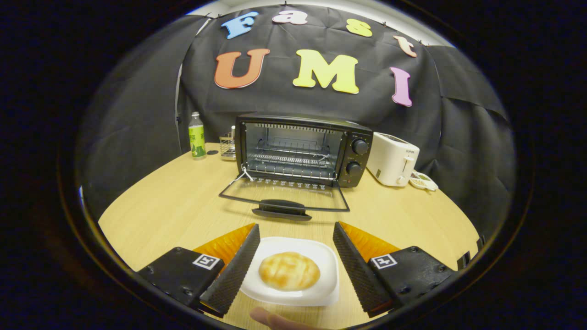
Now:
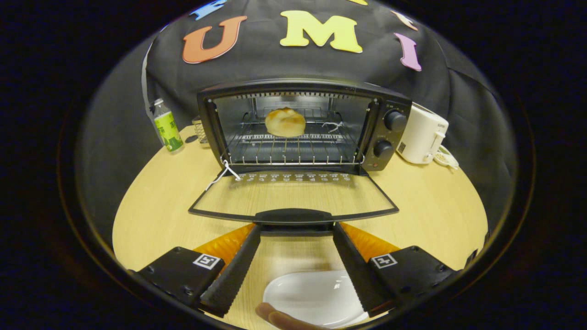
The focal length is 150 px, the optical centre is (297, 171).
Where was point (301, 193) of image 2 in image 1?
[292, 193]
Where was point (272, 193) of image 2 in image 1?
[272, 191]
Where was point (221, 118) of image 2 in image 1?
[247, 137]
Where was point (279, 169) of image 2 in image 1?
[279, 177]
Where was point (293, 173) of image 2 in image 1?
[288, 180]
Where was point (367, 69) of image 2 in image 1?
[361, 110]
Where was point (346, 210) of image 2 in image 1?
[321, 206]
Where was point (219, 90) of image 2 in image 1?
[248, 117]
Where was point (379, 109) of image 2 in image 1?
[347, 139]
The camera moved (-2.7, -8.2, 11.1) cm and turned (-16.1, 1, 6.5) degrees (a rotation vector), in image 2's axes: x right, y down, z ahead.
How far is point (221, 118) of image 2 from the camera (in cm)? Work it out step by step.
Match in image 1: (247, 137)
Lens distortion: too large to triangulate
Estimated depth ≈ 20.6 cm
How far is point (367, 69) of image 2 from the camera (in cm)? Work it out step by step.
Match in image 1: (361, 110)
Lens distortion: too large to triangulate
Estimated depth ≈ 44.2 cm
